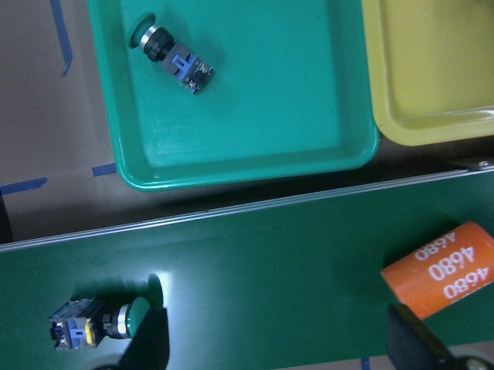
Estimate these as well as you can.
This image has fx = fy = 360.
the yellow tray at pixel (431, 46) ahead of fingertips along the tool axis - 19.5 cm
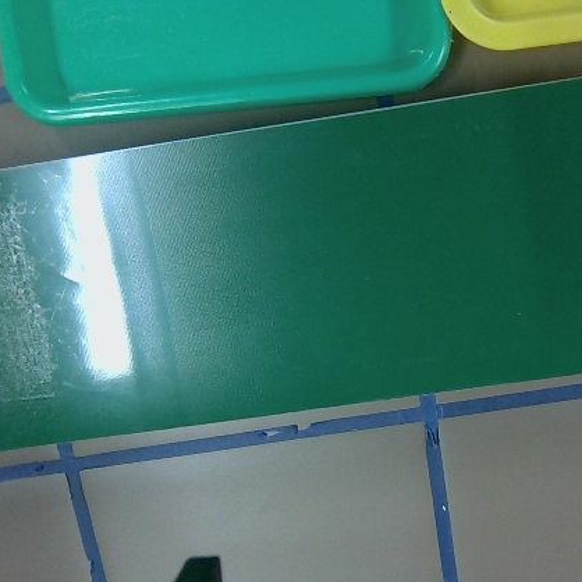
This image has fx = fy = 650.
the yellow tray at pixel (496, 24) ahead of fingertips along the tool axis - 21.4 cm
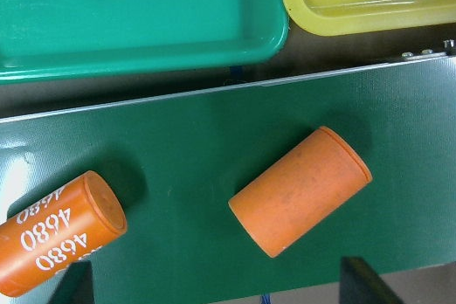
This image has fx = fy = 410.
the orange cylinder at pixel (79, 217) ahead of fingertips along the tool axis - 8.1 cm
